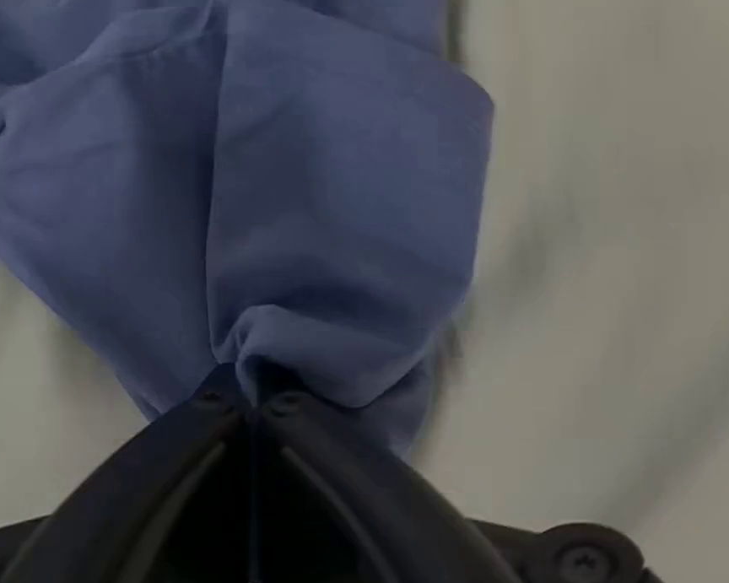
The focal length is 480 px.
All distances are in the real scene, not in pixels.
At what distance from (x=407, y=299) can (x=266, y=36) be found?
0.313 ft

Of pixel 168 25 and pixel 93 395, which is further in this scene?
pixel 168 25

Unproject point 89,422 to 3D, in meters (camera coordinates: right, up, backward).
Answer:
(-0.077, -0.043, -0.123)

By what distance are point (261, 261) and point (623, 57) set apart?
14.8 cm

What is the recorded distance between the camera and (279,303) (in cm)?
12.1

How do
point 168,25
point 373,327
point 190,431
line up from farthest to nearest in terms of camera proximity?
1. point 168,25
2. point 373,327
3. point 190,431

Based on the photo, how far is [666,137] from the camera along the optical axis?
14.2cm

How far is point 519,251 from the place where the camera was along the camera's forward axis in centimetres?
13.4

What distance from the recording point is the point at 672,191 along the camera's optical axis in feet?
0.45

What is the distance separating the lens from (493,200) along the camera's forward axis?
13.8cm

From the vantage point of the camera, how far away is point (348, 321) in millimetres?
121

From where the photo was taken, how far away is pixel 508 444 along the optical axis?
122 mm

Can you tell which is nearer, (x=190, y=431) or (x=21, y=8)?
(x=190, y=431)

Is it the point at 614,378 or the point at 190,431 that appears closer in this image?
the point at 190,431

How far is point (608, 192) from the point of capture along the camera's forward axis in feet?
0.45

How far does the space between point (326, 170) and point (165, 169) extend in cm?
4.9

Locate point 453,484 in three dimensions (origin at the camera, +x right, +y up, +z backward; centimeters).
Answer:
(2.4, -5.0, -12.1)

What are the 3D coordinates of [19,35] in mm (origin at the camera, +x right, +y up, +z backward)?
(-151, 109, -151)

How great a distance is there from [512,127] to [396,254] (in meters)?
0.06

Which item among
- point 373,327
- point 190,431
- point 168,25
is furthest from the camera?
point 168,25

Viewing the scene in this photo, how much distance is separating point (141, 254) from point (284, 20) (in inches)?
3.57

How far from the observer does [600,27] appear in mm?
154

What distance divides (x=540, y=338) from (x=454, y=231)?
0.124ft
